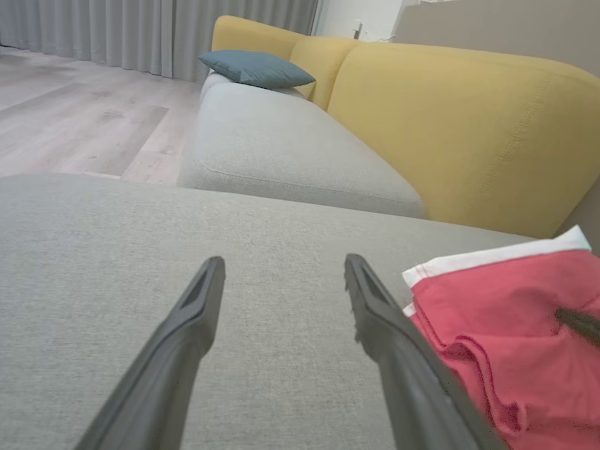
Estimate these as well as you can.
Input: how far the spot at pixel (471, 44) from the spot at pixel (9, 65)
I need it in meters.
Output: 3.107 m.
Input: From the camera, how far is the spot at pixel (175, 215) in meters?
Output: 0.334 m.
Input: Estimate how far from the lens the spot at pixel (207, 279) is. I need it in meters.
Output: 0.088 m.
